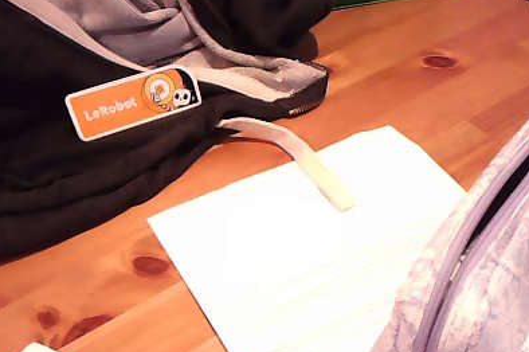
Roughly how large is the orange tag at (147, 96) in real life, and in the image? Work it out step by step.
Physical span ≈ 10.1 cm
Edges: (72, 120), (196, 81)
Span in the image = sqrt((196 - 72)^2 + (120 - 81)^2) = 130 px
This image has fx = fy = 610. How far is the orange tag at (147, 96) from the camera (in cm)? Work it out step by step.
Distance = focal length * physical span / span in the image = 610 * 10.1 / 130 = 47.4 cm
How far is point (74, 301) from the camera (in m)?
0.365
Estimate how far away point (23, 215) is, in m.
0.391
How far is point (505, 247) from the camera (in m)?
0.287
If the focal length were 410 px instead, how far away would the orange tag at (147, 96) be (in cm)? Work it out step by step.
Distance = focal length * physical span / span in the image = 410 * 10.1 / 130 = 31.9 cm
